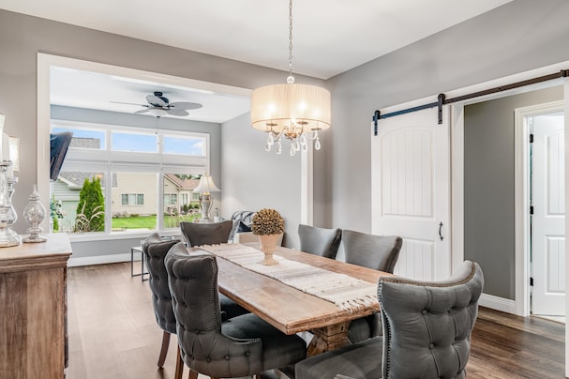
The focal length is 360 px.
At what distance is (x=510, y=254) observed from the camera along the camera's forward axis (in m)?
3.76

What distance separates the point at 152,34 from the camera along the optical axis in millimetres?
3359

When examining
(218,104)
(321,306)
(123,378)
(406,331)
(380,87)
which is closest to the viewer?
(406,331)

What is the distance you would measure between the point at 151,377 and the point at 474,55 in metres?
3.56

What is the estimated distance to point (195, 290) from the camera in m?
1.68

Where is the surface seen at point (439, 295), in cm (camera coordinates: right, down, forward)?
(52, 36, 119)

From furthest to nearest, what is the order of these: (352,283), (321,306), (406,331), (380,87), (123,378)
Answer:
(380,87) → (123,378) → (352,283) → (321,306) → (406,331)

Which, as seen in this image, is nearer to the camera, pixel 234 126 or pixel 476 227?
pixel 476 227

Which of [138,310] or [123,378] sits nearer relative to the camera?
[123,378]

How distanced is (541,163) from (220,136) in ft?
19.5

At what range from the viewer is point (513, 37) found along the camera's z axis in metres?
2.74

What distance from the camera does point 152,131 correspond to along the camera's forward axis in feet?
23.3

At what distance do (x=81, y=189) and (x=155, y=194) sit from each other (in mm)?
1304

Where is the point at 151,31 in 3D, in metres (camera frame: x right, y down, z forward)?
(-1.23, -1.46, 3.30)

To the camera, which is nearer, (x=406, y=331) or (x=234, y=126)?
(x=406, y=331)

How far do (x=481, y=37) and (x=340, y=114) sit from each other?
1.78 m

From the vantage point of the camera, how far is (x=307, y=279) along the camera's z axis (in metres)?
2.13

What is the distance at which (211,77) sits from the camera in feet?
12.6

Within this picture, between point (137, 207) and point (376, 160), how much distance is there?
5102 mm

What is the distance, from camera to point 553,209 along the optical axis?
3.64 m

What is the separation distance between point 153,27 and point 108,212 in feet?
14.9

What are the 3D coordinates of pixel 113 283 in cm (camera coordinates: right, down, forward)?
(-242, 134, 510)

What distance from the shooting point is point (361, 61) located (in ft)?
13.1
